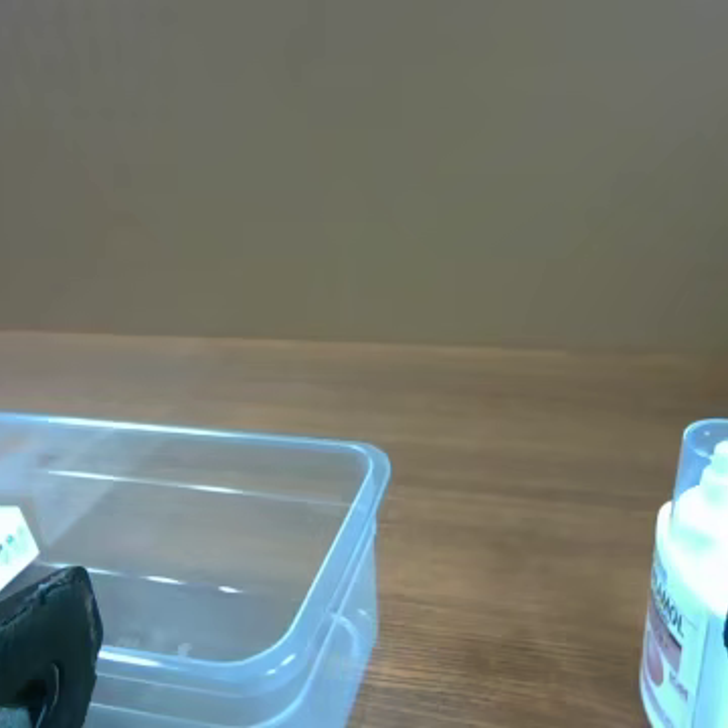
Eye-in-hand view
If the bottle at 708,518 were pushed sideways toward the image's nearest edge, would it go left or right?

right

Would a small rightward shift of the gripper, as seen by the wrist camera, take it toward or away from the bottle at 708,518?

toward

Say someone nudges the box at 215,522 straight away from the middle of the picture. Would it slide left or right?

left

